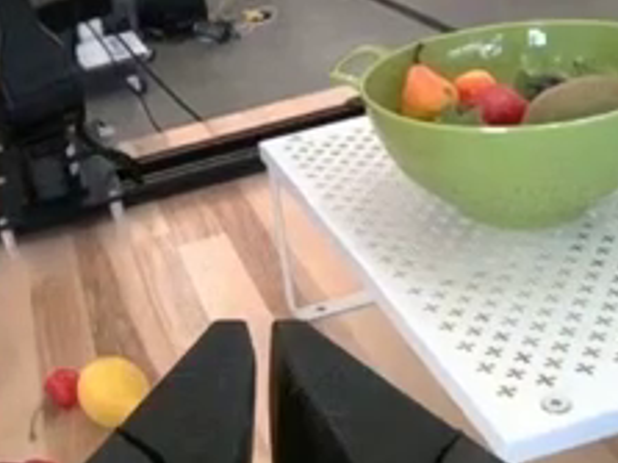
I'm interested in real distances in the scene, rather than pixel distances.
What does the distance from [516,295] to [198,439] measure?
349 millimetres

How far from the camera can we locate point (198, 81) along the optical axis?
11.386ft

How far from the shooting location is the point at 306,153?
0.574 meters

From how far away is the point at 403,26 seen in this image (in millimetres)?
3728

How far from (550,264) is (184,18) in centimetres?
376.9

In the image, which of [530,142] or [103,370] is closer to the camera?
[530,142]

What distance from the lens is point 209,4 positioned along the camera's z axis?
169.81 inches

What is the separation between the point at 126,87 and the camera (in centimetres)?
362.0

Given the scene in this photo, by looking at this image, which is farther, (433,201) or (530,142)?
(433,201)

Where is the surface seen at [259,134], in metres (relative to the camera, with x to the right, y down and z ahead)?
(-0.054, -0.101, 0.944)

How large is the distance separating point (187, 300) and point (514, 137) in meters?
0.377

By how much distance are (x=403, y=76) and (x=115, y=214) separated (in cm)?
45.2

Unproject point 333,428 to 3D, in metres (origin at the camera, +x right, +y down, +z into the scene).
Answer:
(0.002, 0.017, 0.080)

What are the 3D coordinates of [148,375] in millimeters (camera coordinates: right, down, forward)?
(-112, 100, 620)

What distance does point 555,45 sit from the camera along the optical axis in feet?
1.603

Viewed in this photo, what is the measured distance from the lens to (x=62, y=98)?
79.9 centimetres

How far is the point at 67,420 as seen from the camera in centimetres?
59.0

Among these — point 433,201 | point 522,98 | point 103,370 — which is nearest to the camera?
point 522,98

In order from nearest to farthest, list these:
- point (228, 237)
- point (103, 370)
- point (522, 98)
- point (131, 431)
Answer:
point (131, 431)
point (522, 98)
point (103, 370)
point (228, 237)

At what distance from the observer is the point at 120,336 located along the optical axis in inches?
26.28

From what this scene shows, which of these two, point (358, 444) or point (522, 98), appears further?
point (522, 98)

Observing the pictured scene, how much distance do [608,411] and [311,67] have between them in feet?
10.450

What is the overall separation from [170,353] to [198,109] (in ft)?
8.712
